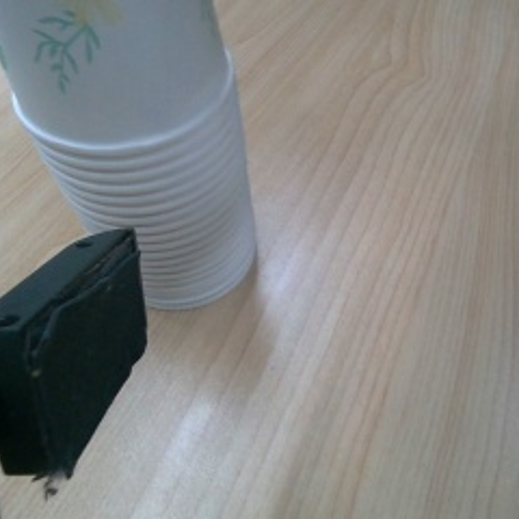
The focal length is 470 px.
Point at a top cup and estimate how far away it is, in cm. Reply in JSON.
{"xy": [115, 63], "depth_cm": 12.1}
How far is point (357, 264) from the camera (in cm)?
23.4
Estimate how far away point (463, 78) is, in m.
0.324
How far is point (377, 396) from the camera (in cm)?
19.7
